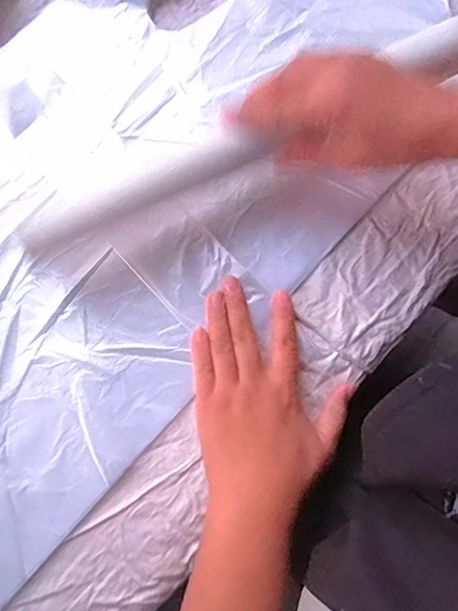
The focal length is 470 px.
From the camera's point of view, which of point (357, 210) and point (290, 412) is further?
point (357, 210)

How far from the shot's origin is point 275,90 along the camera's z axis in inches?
11.77

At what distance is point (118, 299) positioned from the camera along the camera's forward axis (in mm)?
341

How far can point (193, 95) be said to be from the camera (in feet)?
1.210

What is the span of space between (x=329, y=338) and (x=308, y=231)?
0.268 feet

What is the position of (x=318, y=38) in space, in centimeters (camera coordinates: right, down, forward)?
(7.4, -22.1, 37.9)

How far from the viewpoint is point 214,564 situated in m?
0.277

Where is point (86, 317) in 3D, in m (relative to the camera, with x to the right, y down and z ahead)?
(-0.105, 0.009, 0.337)

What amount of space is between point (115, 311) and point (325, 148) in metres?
0.185

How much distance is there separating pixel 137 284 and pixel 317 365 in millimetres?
144

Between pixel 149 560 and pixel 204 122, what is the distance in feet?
1.054

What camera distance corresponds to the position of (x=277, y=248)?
35.5 centimetres

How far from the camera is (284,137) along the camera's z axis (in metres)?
0.307

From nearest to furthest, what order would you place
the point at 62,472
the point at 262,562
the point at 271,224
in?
1. the point at 262,562
2. the point at 62,472
3. the point at 271,224

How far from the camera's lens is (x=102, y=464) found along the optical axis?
0.322 metres

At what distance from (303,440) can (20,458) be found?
0.630 ft

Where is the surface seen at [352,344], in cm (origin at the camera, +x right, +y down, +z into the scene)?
(8.9, 2.7, 35.1)

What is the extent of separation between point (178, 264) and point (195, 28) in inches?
8.03

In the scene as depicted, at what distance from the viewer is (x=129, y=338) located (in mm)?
338

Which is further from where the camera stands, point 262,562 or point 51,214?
point 51,214

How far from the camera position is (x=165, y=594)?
0.330 m

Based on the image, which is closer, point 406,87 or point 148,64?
point 406,87

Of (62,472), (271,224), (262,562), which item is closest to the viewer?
(262,562)
